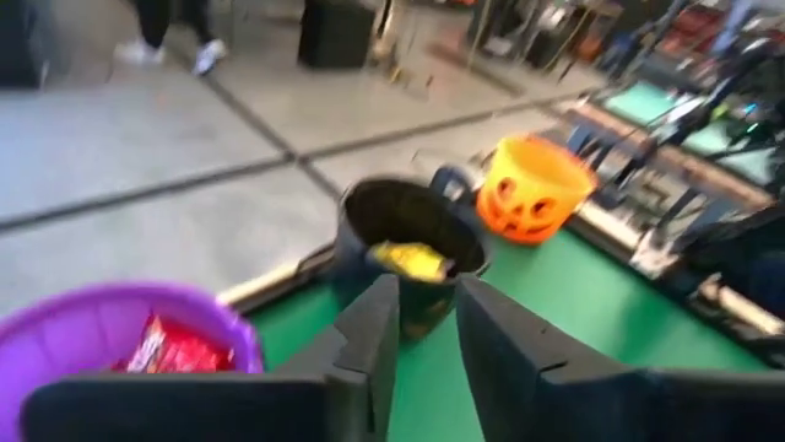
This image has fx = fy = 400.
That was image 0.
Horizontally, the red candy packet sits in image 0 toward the left.
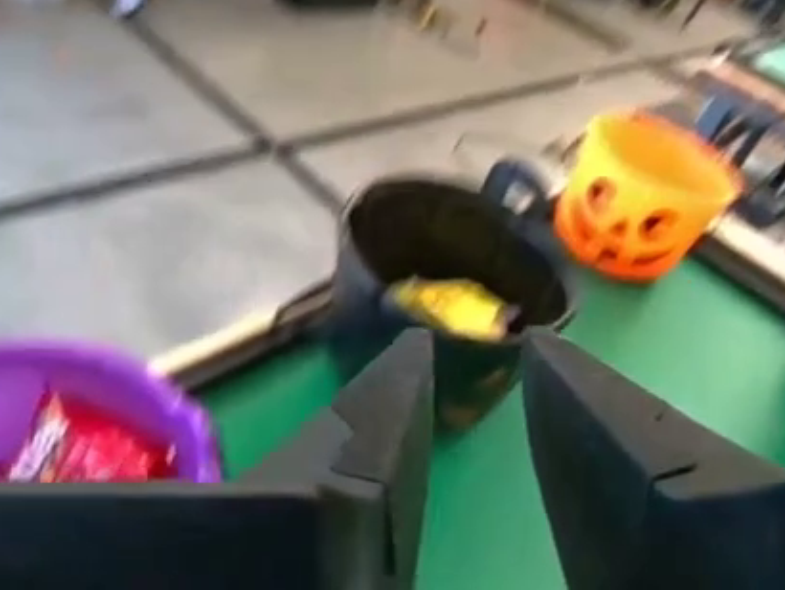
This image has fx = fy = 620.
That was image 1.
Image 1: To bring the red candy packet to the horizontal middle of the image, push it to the right.
